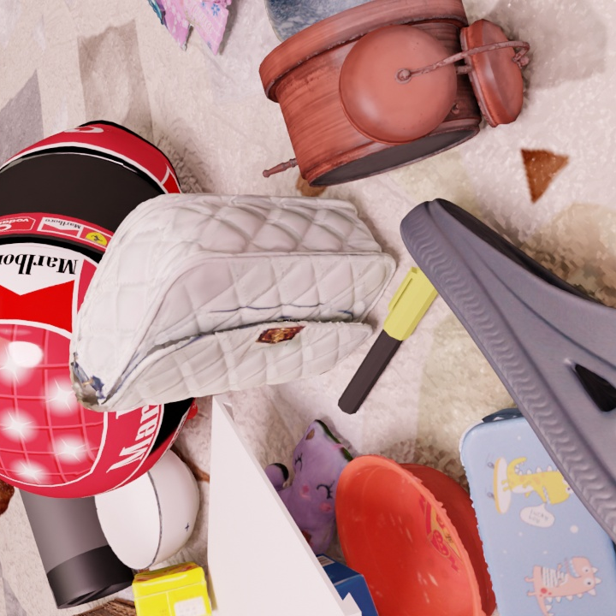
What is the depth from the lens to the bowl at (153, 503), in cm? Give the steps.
Opposite edges: (107, 542), (198, 485)
Physical size across the line of sight ≈ 9.8 cm
Size in the image = √((198 - 107)² + (542 - 485)²) = 107 px
Focal length ≈ 790 px
Distance from the camera = focal length × physical size / size in the image = 790 × 9.8 / 107 = 72.4 cm
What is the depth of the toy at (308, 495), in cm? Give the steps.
Opposite edges: (269, 464), (325, 553)
Physical size across the line of sight ≈ 7.7 cm
Size in the image = √((325 - 269)² + (553 - 464)²) = 105 px
Distance from the camera = focal length × physical size / size in the image = 790 × 7.7 / 105 = 57.9 cm
